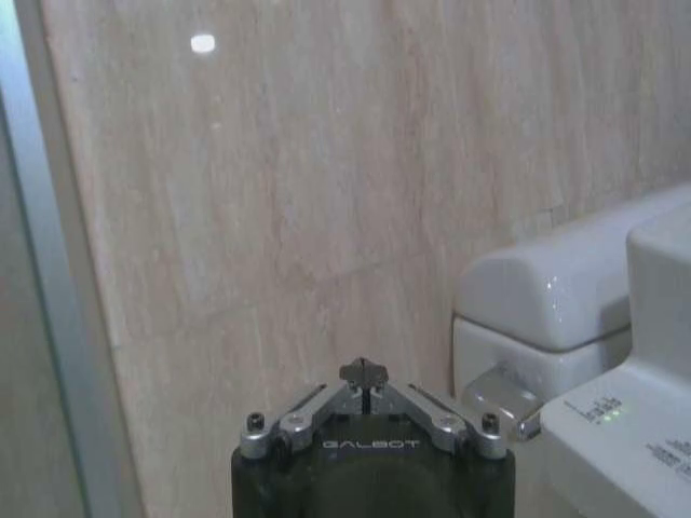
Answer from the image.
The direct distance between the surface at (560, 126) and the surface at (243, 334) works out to 46 centimeters.
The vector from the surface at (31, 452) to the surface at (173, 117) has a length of 24 centimeters.
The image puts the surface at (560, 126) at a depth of 49 centimeters.
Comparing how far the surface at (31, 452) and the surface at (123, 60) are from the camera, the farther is the surface at (123, 60).
